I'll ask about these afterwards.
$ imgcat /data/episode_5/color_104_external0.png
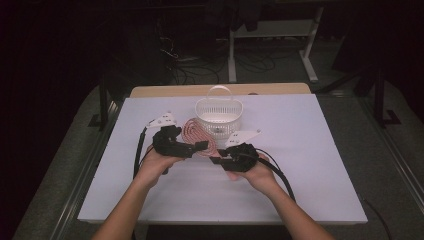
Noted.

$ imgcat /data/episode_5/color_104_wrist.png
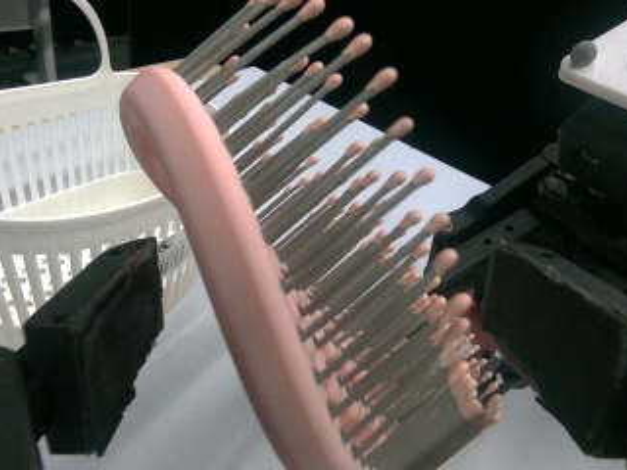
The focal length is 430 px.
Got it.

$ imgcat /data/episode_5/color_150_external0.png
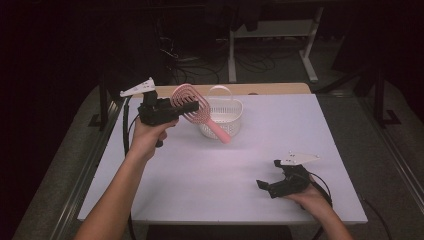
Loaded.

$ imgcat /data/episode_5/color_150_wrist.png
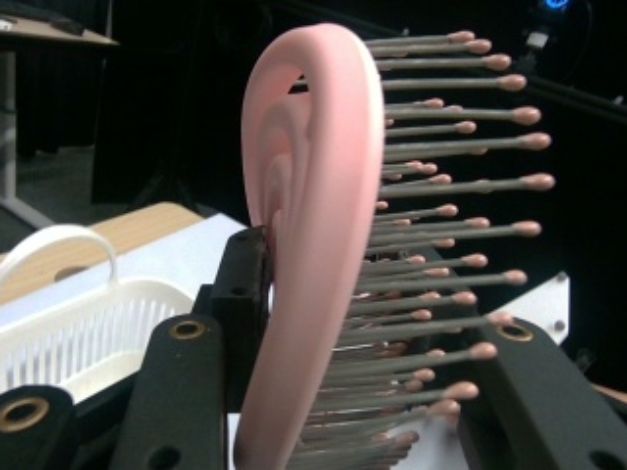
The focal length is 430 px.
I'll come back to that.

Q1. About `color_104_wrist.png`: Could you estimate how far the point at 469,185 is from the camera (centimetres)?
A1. 49.7

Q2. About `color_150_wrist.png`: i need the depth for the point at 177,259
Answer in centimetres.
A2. 52.6

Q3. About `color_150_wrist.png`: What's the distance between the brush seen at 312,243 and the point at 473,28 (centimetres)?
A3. 133.8

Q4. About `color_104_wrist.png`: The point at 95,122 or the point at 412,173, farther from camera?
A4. point at 412,173

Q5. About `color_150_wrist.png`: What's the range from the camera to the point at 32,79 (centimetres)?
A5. 185.4

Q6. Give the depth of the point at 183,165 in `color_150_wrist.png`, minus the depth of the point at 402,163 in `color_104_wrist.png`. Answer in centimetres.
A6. 114.6

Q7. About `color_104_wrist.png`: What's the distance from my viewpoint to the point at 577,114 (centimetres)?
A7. 14.6

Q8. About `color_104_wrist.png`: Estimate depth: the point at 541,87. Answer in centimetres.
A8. 108.4

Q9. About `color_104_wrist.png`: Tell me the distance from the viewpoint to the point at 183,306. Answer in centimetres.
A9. 26.4

